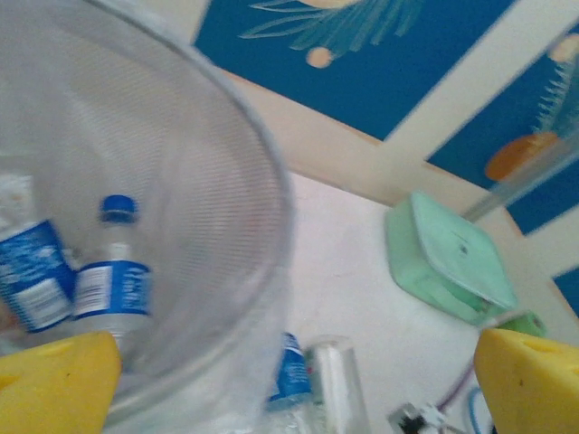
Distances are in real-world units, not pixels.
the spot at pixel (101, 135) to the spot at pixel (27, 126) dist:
5.1 centimetres
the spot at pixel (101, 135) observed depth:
29.3 centimetres
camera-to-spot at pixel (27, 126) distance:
27.3 centimetres
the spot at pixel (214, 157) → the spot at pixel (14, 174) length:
15.7 centimetres
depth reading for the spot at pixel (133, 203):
31.9 centimetres
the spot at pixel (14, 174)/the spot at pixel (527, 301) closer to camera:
the spot at pixel (14, 174)
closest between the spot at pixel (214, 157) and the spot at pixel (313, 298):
the spot at pixel (214, 157)
